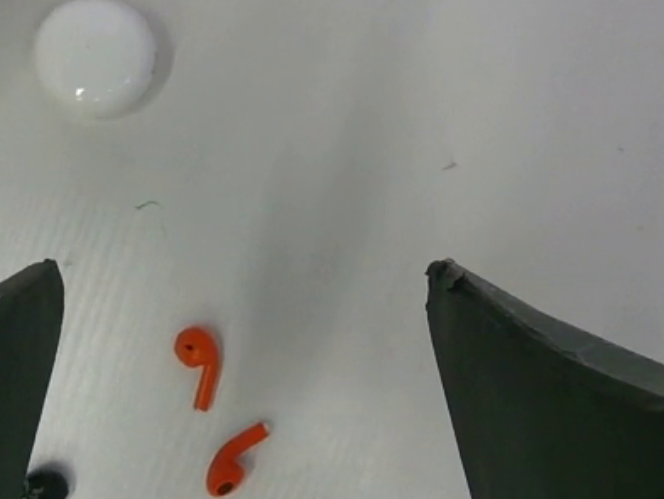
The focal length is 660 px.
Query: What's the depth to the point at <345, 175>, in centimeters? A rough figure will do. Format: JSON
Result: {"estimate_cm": 27}
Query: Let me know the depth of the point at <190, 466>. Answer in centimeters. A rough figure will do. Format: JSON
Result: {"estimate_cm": 26}
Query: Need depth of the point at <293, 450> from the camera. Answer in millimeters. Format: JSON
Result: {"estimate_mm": 263}
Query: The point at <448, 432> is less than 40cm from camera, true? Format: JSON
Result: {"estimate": true}
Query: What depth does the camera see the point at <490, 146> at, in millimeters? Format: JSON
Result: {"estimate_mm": 279}
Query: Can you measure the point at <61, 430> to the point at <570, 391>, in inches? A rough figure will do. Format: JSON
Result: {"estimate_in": 9}
